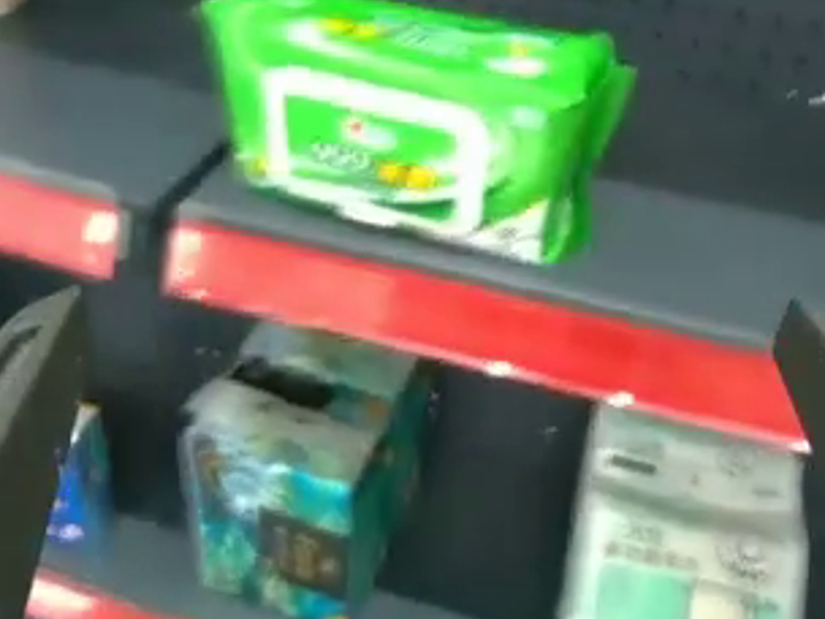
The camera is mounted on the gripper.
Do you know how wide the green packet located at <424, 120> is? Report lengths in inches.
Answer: 4.2 in
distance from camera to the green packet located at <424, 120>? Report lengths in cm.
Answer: 40.5 cm
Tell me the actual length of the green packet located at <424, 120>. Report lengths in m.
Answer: 0.185 m
